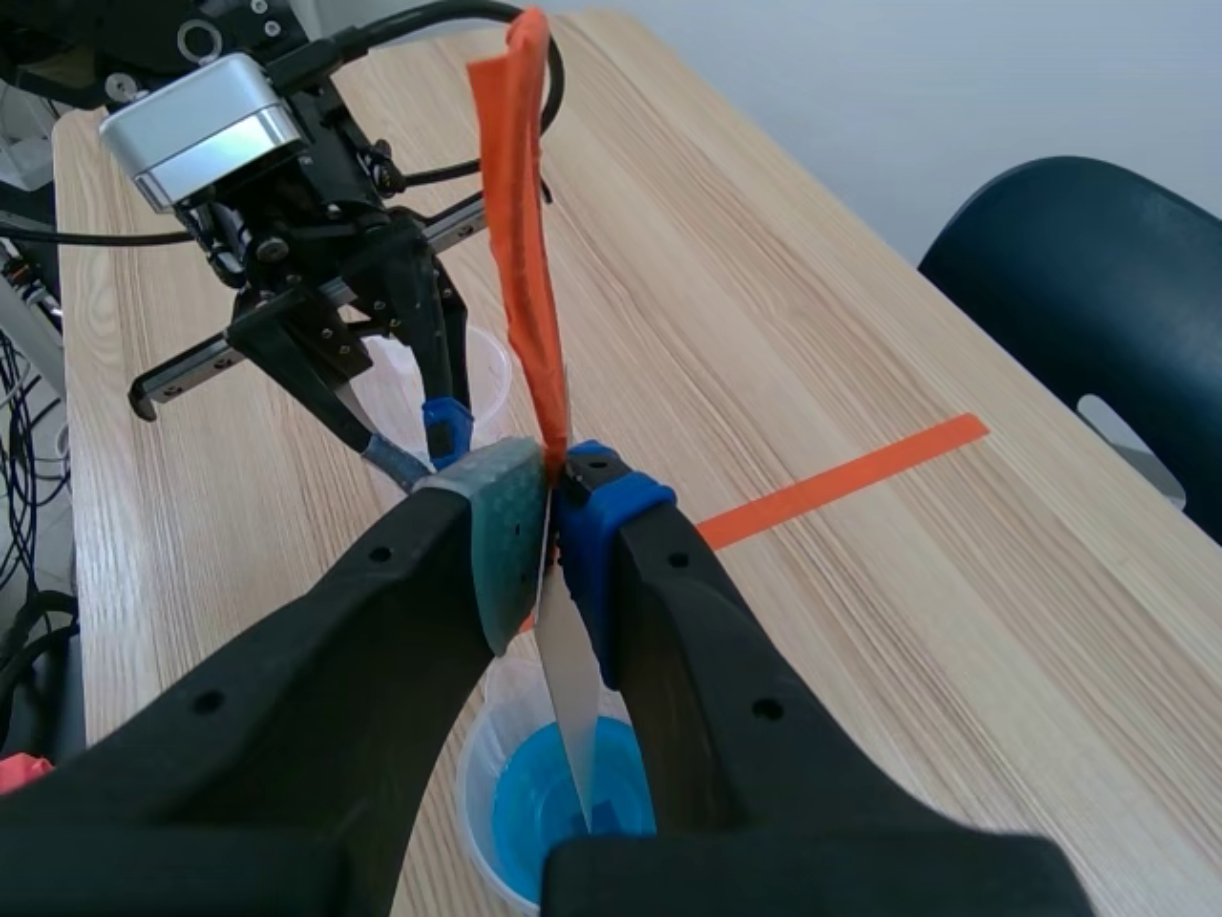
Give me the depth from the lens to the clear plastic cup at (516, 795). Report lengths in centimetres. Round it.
29 cm
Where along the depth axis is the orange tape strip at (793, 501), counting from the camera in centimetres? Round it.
45 cm
